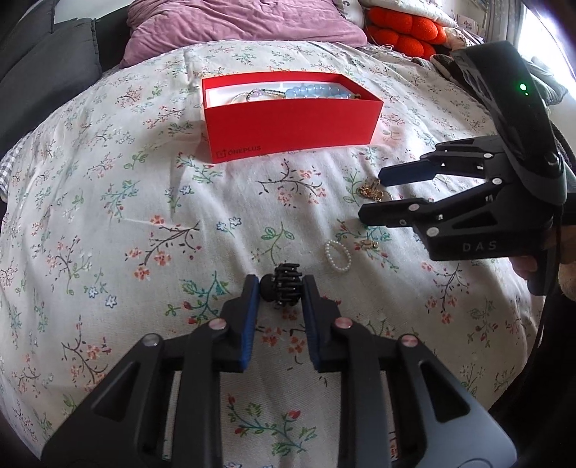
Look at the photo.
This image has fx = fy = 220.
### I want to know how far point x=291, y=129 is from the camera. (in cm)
Roughly 18.8 cm.

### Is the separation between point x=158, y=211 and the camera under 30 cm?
Yep.

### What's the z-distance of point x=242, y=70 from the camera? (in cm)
Roughly 31.4 cm.

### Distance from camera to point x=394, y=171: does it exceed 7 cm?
Yep.

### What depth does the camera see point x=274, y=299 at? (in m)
Roughly 0.118 m.

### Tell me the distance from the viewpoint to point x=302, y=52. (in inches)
Roughly 14.7 in.

